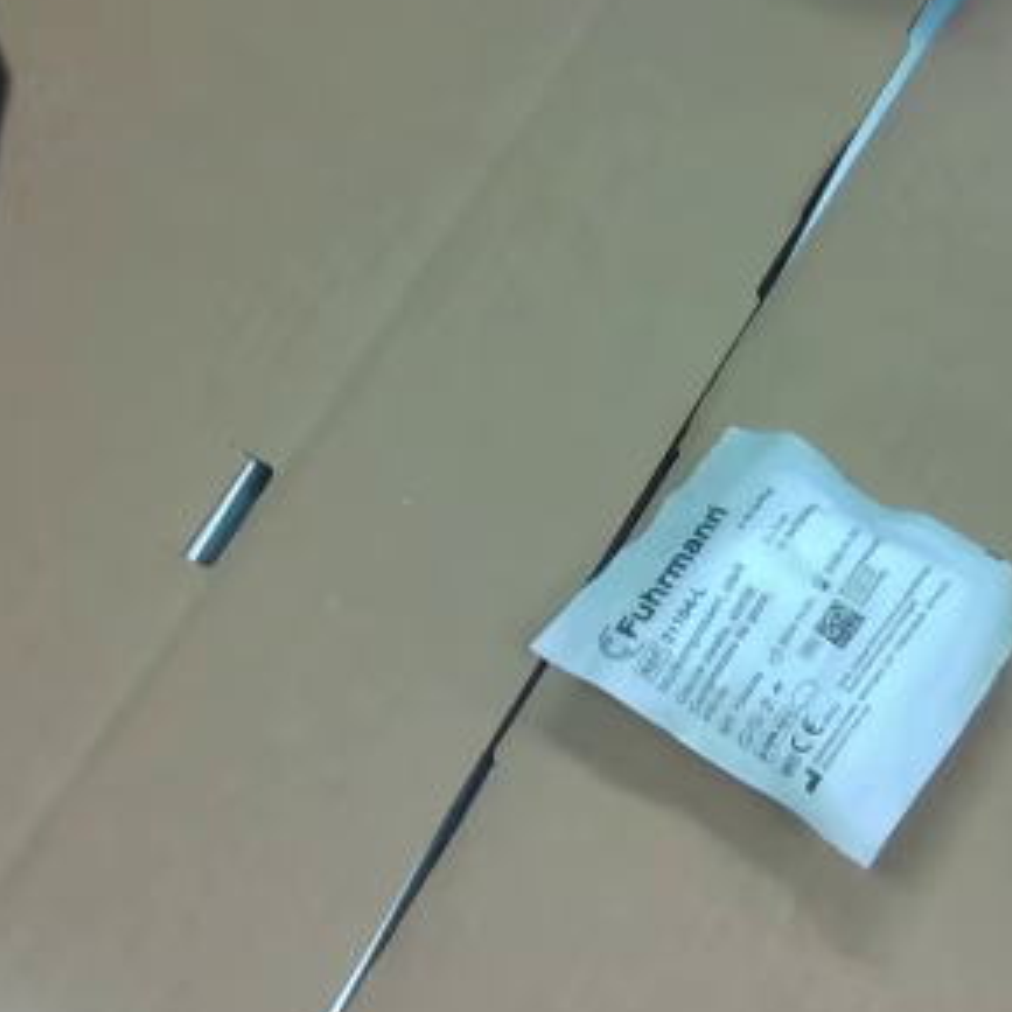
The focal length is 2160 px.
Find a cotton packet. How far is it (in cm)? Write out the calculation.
Pixel: (789, 632)
Endpoints: (648, 527), (959, 730)
Apparent size = sqrt((959 - 648)^2 + (730 - 527)^2) = 371 px
True size ≈ 8.0 cm
Distance from the camera = focal length * true size / apparent size = 2160 * 8.0 / 371 = 46.6 cm
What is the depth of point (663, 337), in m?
0.508
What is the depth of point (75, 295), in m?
0.520
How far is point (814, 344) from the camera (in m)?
0.506
